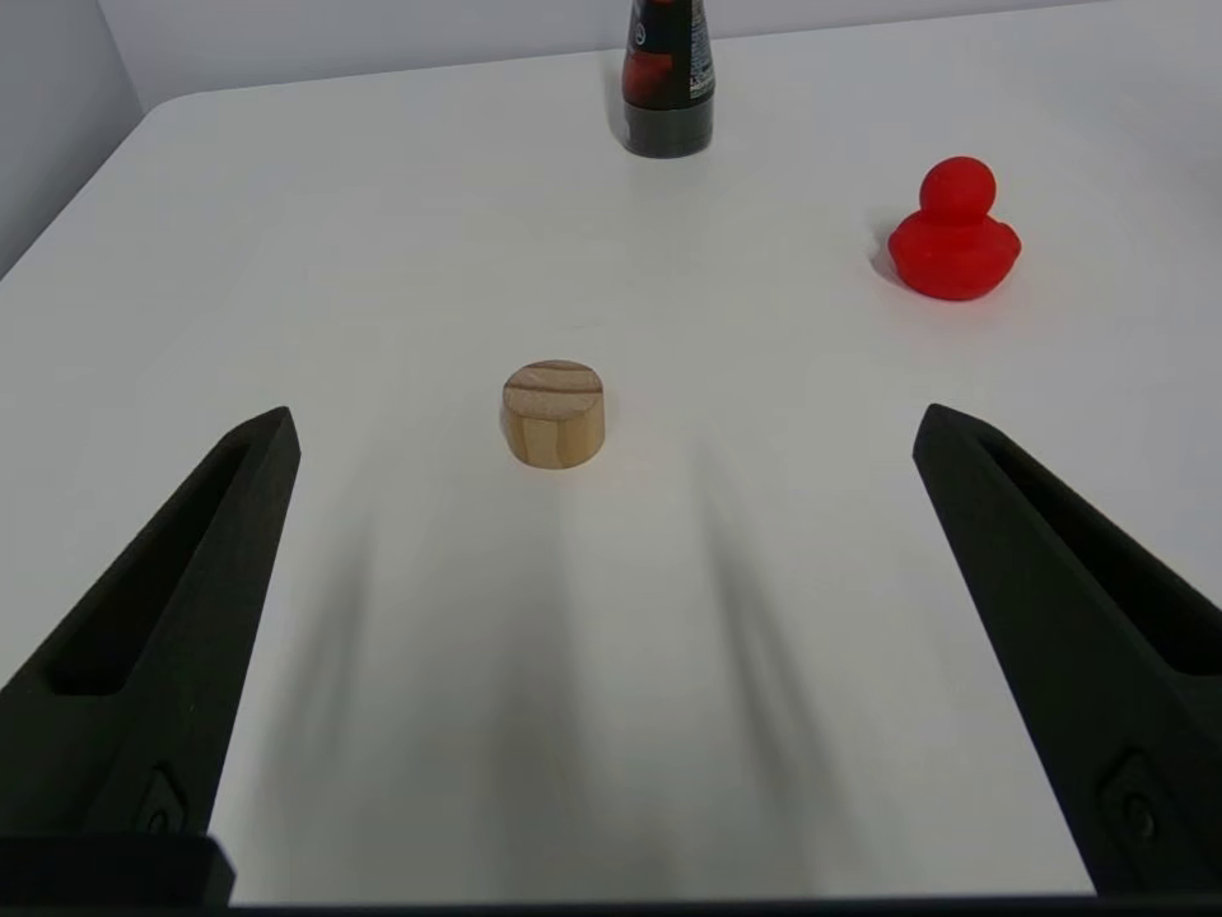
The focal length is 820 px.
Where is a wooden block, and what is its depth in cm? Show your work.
Position in the image: (551, 390)
Edges: (553, 361), (553, 468)
Size in pixels = 468 - 361 = 107 px
Actual size: about 3.5 cm
Depth = focal length * actual size / size in pixels = 820 * 3.5 / 107 = 26.8 cm
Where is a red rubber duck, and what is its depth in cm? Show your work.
Position in the image: (954, 250)
Edges: (925, 293), (994, 179)
Size in pixels = sqrt((994 - 925)^2 + (293 - 179)^2) = 133 px
Actual size: about 4.6 cm
Depth = focal length * actual size / size in pixels = 820 * 4.6 / 133 = 28.4 cm
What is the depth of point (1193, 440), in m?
0.25
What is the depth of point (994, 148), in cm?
40.8
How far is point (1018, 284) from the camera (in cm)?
31.8
